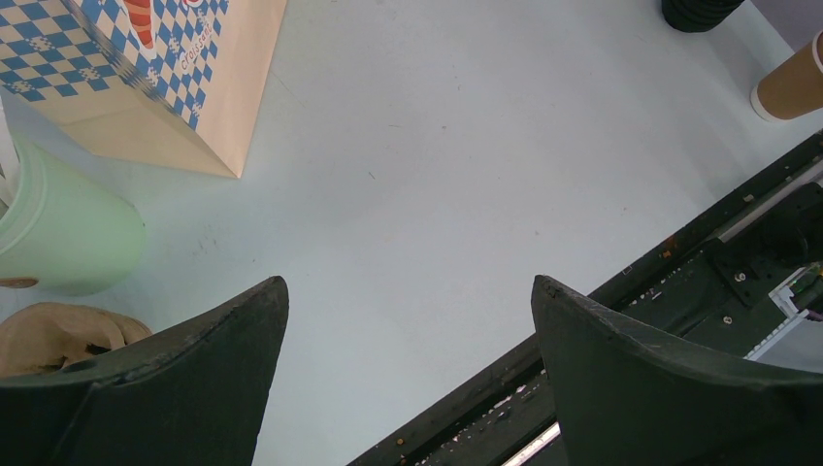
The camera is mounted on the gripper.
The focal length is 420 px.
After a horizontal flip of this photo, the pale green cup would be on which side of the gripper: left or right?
Right
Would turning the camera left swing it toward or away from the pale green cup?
Toward
